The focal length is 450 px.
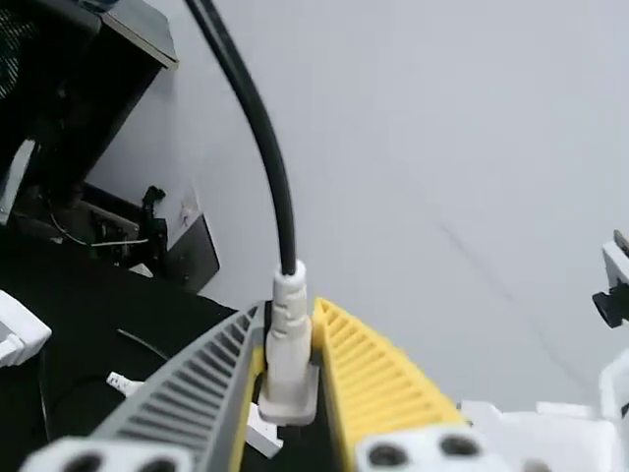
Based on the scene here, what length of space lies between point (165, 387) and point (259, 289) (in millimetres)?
1143

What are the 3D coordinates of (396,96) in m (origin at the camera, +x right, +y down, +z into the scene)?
(0.217, -0.315, 1.051)

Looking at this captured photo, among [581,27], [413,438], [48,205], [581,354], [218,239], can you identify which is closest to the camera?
[413,438]

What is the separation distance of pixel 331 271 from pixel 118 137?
0.98 meters

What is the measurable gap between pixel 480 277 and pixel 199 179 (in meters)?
0.98

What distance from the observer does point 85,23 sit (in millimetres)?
373

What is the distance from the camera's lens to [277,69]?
133.4 cm

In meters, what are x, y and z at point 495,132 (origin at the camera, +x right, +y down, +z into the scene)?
(0.377, -0.194, 0.882)

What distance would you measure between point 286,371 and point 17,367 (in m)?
0.29

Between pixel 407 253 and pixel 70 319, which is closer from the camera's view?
pixel 70 319

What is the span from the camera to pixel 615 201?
0.73 m

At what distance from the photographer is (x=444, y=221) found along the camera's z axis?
910 mm

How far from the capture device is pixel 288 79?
4.258 feet

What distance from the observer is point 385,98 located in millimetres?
1070

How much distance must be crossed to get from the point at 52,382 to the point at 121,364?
0.06 meters

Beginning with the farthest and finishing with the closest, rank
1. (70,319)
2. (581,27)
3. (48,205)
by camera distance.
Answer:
1. (48,205)
2. (581,27)
3. (70,319)

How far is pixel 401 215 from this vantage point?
0.98 metres

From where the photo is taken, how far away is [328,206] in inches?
43.93

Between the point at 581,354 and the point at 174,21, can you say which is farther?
the point at 174,21

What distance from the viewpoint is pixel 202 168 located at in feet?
4.90

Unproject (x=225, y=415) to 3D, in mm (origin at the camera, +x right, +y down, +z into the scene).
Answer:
(-15, 36, 87)

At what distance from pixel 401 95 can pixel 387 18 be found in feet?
0.75

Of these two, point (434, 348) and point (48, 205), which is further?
point (48, 205)
